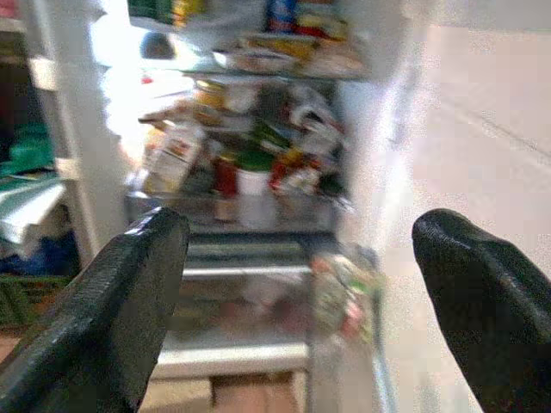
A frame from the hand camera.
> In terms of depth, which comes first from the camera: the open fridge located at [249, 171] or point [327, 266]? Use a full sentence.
When the open fridge located at [249, 171] and point [327, 266] are compared by distance to the camera, the closer is point [327, 266].
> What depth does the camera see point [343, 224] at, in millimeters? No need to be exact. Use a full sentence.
In this image, the depth of point [343, 224] is roughly 753 mm.
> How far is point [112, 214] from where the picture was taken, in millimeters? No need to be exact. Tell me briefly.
The camera is separated from point [112, 214] by 662 mm.
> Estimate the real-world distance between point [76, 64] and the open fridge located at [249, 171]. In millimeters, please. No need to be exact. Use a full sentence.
distance from point [76, 64] to the open fridge located at [249, 171] is roughly 358 mm
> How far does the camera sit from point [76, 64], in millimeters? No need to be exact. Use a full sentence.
Relative to the camera, point [76, 64] sits at a depth of 523 mm.
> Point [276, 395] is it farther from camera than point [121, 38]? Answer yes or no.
Yes.
